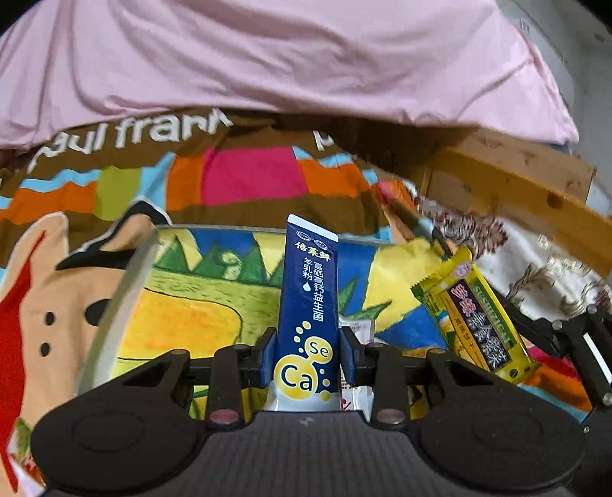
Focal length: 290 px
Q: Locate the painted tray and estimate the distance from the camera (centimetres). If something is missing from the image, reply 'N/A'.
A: (126, 291), 23.7 centimeters
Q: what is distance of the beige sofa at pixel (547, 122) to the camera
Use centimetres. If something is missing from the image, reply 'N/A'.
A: N/A
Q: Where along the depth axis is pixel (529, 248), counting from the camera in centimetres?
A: 29.3 centimeters
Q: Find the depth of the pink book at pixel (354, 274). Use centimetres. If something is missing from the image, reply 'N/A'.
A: N/A
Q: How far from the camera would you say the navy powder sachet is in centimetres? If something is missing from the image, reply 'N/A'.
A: 15.3 centimeters
